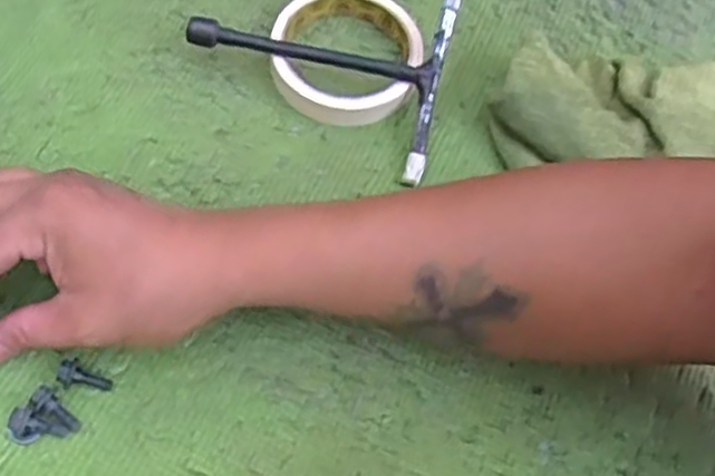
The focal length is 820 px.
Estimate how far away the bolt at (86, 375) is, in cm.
40.0
